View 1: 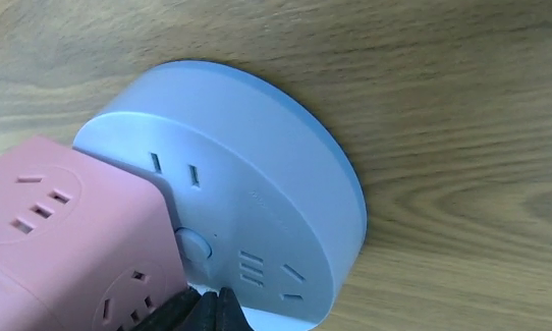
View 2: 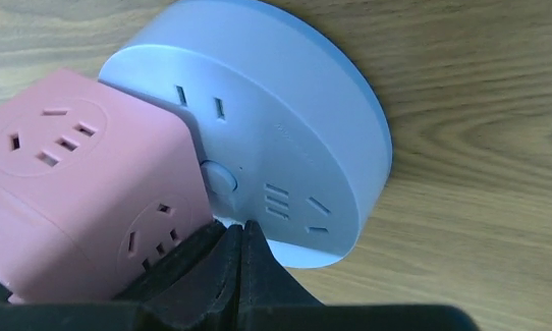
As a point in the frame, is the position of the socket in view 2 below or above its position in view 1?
above
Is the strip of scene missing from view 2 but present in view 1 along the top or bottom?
top
